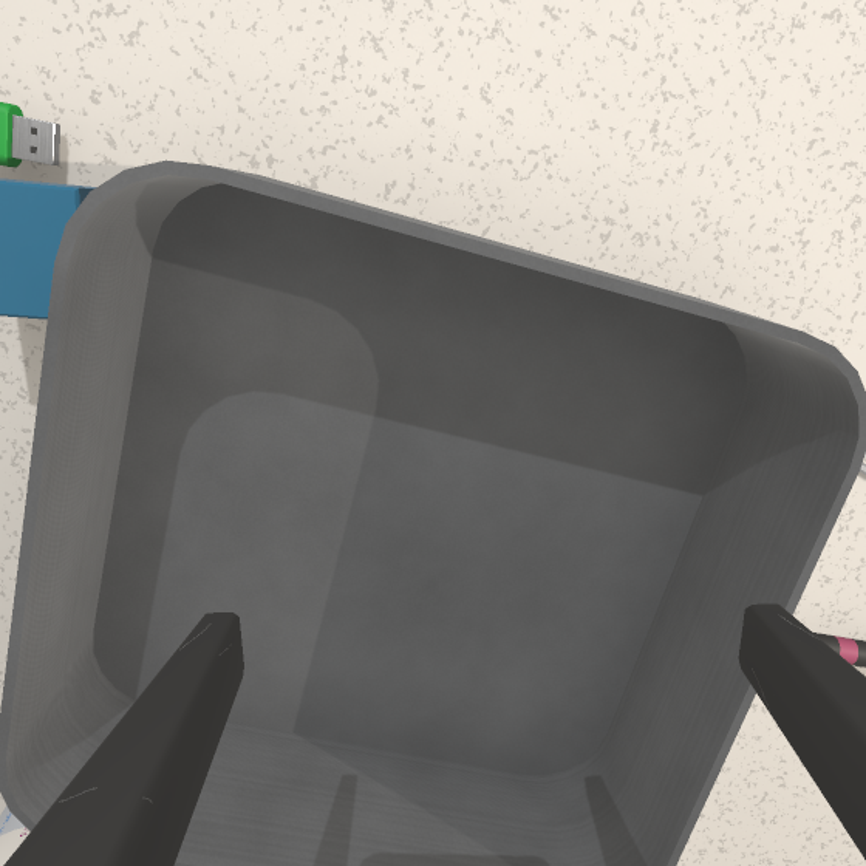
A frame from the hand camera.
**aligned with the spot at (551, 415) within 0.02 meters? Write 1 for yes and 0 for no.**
0

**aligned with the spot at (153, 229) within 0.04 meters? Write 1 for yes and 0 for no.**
0

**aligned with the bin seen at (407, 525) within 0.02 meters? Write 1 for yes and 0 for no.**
0

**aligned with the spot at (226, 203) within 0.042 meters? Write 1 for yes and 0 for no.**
0

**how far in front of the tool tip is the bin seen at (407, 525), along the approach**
approximately 5.7 inches

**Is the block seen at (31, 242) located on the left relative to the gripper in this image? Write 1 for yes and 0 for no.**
1

